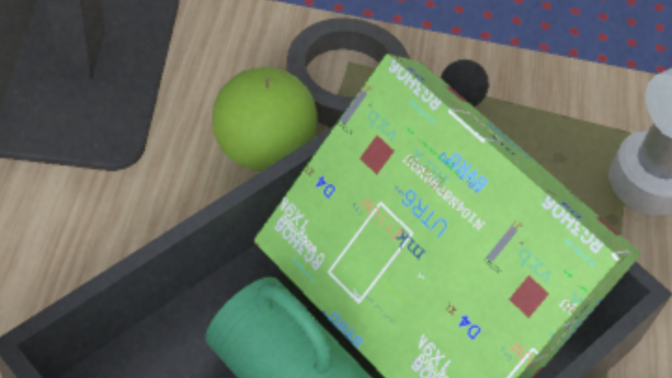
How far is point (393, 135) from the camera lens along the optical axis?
28.45 inches

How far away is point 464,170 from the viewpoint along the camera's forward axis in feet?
2.29

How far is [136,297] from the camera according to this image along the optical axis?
2.440 ft

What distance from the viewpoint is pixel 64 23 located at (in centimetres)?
83.9

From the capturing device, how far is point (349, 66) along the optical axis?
94.2 centimetres

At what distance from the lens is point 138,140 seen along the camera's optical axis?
0.86 metres

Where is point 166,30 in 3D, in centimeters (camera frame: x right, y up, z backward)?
(-14.7, 13.8, -93.5)

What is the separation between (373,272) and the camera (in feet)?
2.40

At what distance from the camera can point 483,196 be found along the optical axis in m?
0.69

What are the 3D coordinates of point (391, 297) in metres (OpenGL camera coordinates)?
(0.038, -0.073, -0.723)

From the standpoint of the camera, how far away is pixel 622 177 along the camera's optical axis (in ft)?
2.84
